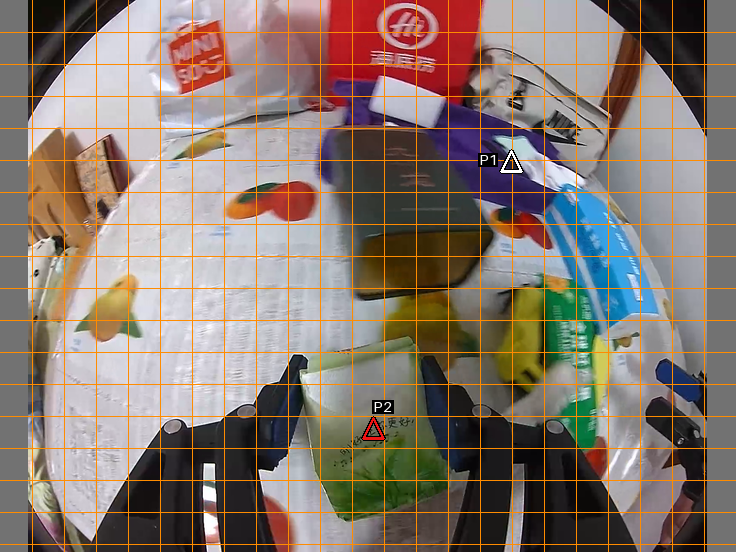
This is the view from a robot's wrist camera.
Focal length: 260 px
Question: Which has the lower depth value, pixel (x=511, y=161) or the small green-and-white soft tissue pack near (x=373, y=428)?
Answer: The small green-and-white soft tissue pack near (x=373, y=428).

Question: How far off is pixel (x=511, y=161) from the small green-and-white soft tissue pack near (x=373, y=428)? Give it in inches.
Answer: 15.1 inches.

